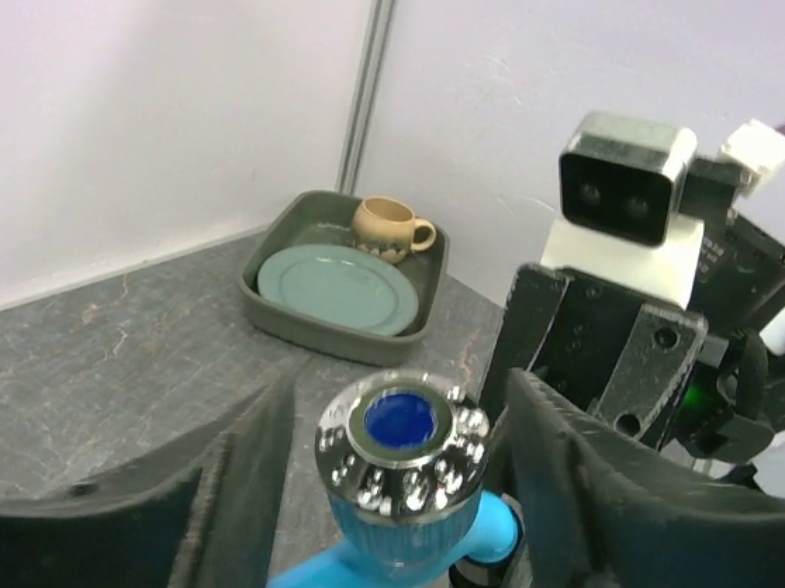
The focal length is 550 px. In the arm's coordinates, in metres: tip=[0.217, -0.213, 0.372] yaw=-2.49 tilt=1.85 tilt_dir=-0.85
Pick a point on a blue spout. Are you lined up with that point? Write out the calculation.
Blue spout: pixel (338, 585)
Going straight down, the gripper lands: below the image
Offset right in the image ≈ -0.008 m
Offset up in the image ≈ -0.040 m, ignoring height (the point only appears above the landing spot because of the viewpoint)
Image right, in the arm's axes = (cos(yaw), sin(yaw)) = (cos(-2.49), sin(-2.49)) = (-0.795, -0.606)
Image up, in the arm's axes = (-sin(yaw), cos(yaw)) = (0.606, -0.795)
Move = offset right · image right + offset up · image up = -0.008 · (-0.795, -0.606) + (-0.040) · (0.606, -0.795) = (-0.018, 0.037) m
Goal = tip + move = (0.217, -0.213) + (-0.018, 0.037) = (0.199, -0.176) m
Distance to move = √((-0.018)² + 0.037²) = 0.041 m
Lined up (within 0.02 m)? 0.041 ≥ 0.02, so no
